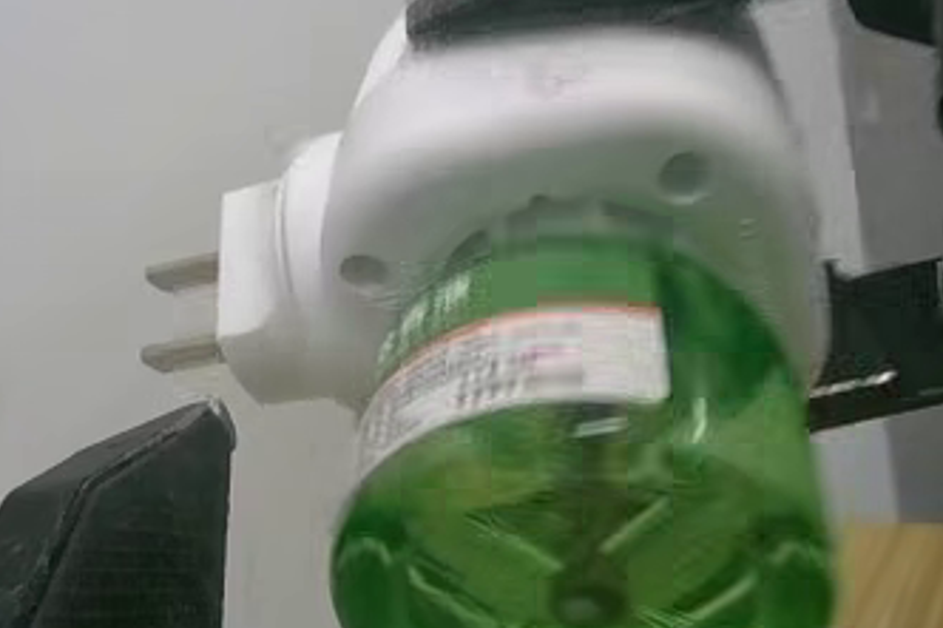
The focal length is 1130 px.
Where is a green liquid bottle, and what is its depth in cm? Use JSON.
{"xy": [583, 549], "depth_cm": 9.2}
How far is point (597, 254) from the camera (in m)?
0.095
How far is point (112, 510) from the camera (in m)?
0.082
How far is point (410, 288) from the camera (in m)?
0.104
